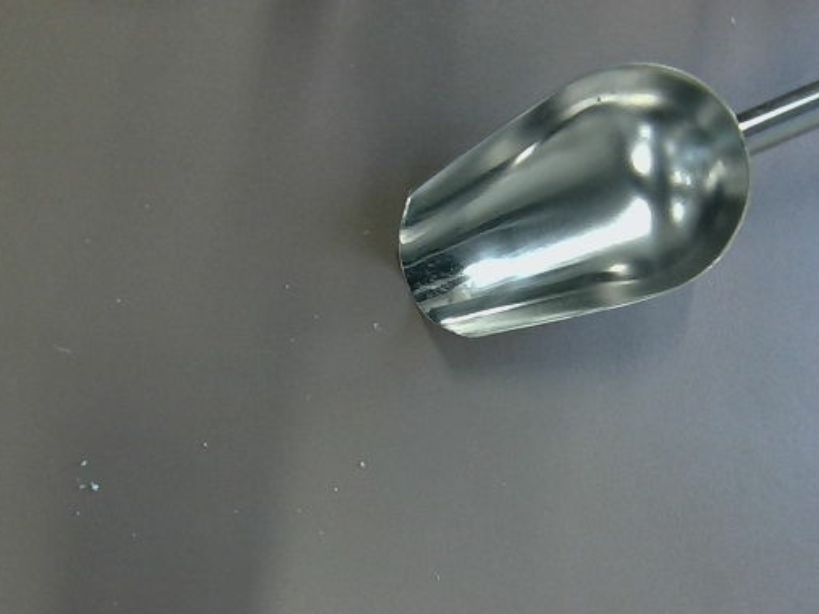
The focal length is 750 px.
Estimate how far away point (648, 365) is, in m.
0.344
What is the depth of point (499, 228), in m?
0.320
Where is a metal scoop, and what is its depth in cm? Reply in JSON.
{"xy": [579, 196], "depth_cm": 31.7}
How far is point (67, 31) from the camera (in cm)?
33.6
